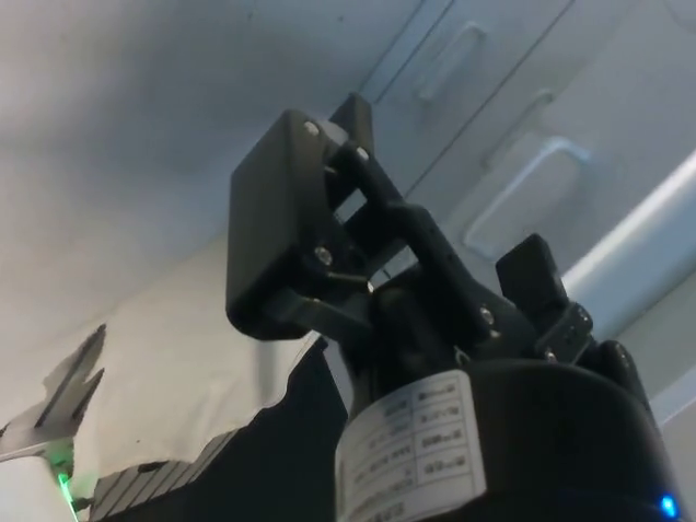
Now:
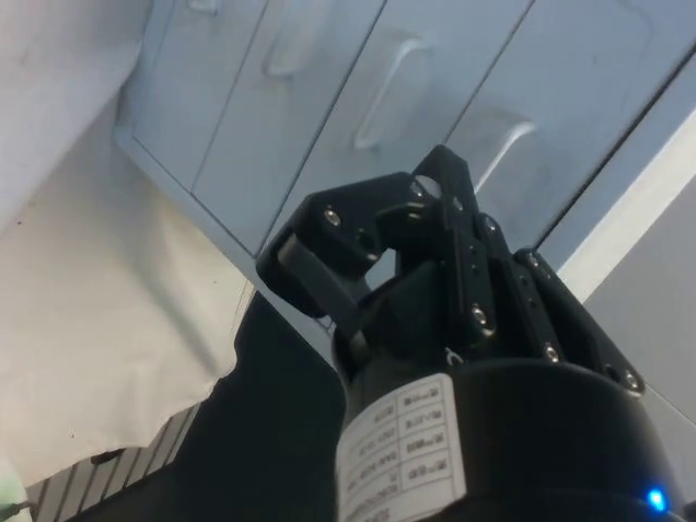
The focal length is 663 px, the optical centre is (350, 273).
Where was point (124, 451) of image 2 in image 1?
[166, 464]
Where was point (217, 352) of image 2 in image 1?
[277, 382]
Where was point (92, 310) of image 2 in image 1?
[208, 326]
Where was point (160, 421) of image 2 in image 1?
[208, 440]
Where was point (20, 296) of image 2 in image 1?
[167, 304]
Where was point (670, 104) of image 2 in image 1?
out of view
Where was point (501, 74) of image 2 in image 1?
out of view
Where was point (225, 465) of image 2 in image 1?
[246, 493]
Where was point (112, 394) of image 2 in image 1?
[185, 407]
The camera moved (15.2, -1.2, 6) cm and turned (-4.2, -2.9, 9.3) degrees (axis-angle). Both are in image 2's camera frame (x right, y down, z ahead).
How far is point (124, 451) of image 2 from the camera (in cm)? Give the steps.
Same point in image 1: (166, 464)
Lens distortion: small
Without the rotation = (166, 464) rotated by (4.2, 2.9, -9.3) degrees = (233, 434)
Parallax in x = 233 - 124 = 109 px
Pixels from centre = 233 - 350 = -117 px
Depth = (focal length × move right - pixels from centre × move ahead) / parallax = (663 × 15.2 - (-117) × 6) / 109 = (10077.6 - (-702)) / 109 = 10779.6 / 109 = 98.9 cm
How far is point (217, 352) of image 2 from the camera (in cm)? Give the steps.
Same point in image 1: (277, 382)
Lens distortion: small
Without the rotation = (277, 382) rotated by (4.2, 2.9, -9.3) degrees = (326, 340)
Parallax in x = 326 - 217 = 109 px
Pixels from centre = 326 - 350 = -24 px
Depth = (focal length × move right - pixels from centre × move ahead) / parallax = (663 × 15.2 - (-24) × 6) / 109 = (10077.6 - (-144)) / 109 = 10221.6 / 109 = 93.8 cm
